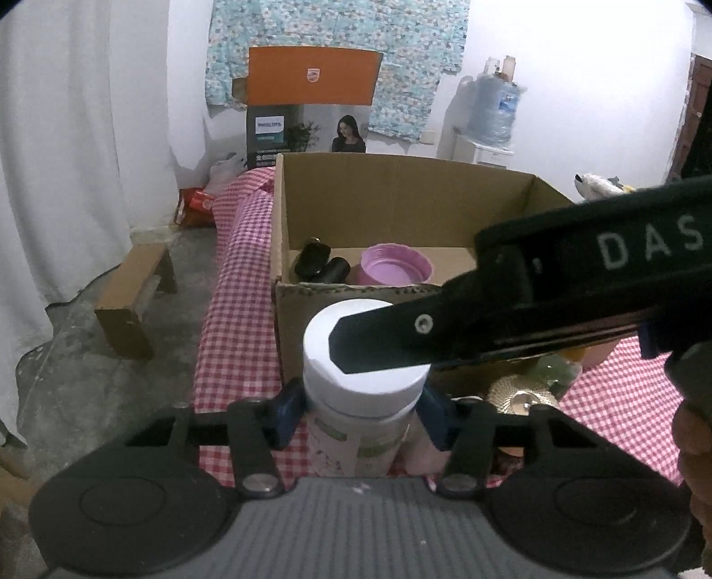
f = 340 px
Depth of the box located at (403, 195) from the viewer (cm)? 35.6 cm.
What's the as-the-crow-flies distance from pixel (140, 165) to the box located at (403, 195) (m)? 1.374 m.
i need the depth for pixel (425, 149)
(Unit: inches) 71.4 in.
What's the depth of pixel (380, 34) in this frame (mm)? 1388 mm.
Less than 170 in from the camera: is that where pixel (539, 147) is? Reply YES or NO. YES.
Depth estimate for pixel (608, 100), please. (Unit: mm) 1542 mm.
